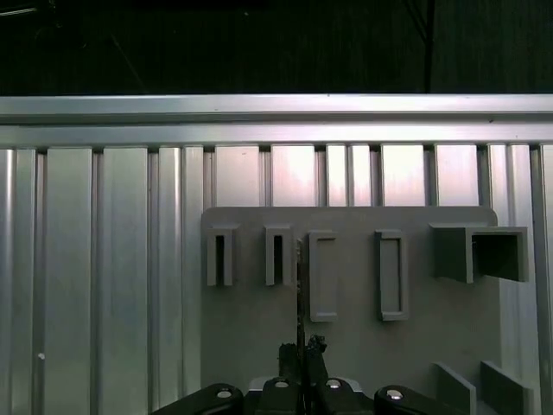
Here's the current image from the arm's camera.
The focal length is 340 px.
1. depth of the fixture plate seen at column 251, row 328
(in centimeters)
Estimated at 23.1 centimeters.
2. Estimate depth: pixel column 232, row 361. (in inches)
Approximately 9.0 inches.
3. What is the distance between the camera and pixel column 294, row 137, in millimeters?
Approximately 242 millimeters.
